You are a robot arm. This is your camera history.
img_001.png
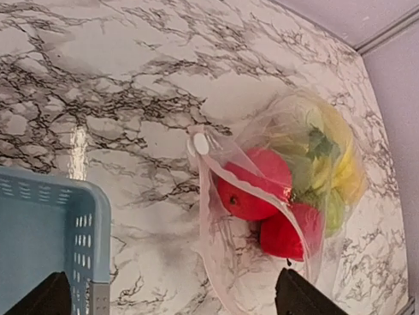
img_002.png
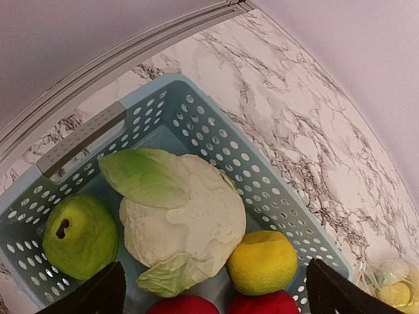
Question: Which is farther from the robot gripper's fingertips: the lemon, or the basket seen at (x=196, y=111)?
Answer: the basket

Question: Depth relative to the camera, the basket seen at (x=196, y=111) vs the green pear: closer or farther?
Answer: farther

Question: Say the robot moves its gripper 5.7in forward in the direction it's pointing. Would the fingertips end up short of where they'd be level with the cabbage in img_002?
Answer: no

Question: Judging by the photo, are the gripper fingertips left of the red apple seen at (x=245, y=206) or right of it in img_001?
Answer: left

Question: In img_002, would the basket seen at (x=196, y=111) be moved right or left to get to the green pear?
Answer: left

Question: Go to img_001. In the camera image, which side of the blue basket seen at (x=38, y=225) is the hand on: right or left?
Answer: right

